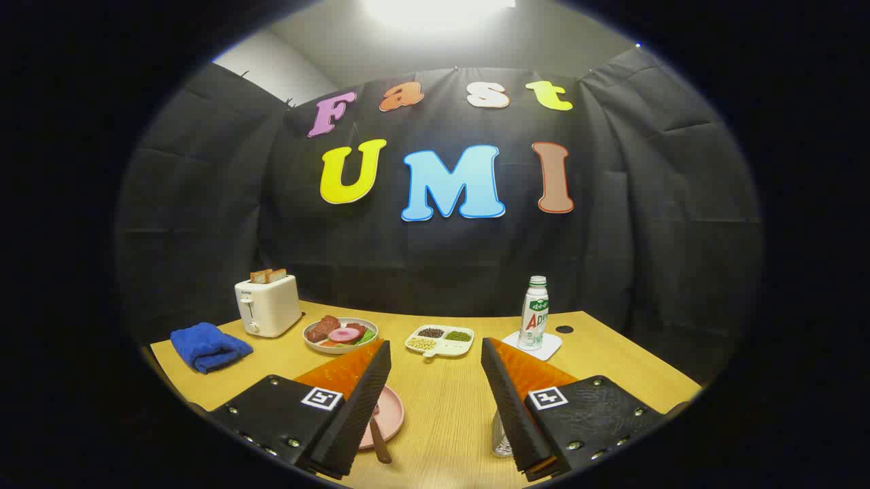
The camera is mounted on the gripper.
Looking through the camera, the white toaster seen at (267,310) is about 44 cm away.
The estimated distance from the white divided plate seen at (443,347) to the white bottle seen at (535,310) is 24 cm.
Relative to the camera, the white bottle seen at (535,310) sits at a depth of 45 cm.
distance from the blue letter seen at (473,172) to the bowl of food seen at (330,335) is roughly 74 cm
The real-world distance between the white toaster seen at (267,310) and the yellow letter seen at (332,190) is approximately 60 cm.
